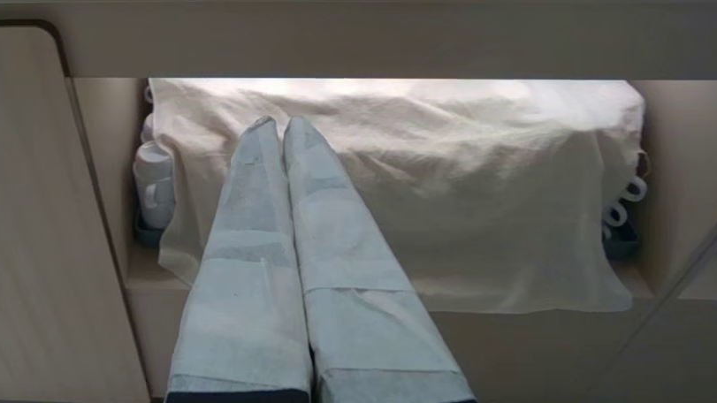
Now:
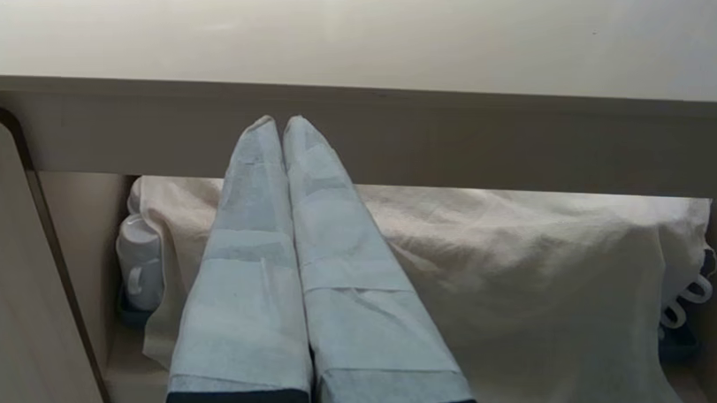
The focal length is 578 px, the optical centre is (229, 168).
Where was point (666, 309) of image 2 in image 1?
[610, 210]
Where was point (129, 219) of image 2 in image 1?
[145, 142]
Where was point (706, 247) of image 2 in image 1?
[640, 151]
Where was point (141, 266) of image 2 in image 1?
[156, 183]
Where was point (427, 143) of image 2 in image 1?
[382, 36]
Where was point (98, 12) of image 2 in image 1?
out of view
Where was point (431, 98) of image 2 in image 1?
out of view
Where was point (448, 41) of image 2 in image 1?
out of view
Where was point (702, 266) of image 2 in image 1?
[637, 166]
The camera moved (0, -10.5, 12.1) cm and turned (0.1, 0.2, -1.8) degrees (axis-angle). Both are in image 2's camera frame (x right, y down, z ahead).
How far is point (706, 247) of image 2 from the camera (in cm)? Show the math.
Same point in image 1: (640, 151)
Lens distortion: too large to triangulate
Estimated depth ≈ 71.3 cm
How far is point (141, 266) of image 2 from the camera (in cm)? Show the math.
Same point in image 1: (156, 183)
Lens distortion: small
Without the rotation = (156, 183) rotated by (-0.1, -0.2, 1.8) degrees = (153, 182)
Parallax in y = 182 - 266 = -84 px
Pixels from centre = 182 - 168 = 14 px
Depth = (focal length × move down - pixels from centre × move ahead) / parallax = (578 × (-10.5) - 14 × 12.1) / (-84) = (-6069 - 169.4) / (-84) = -6238.4 / (-84) = 74.3 cm
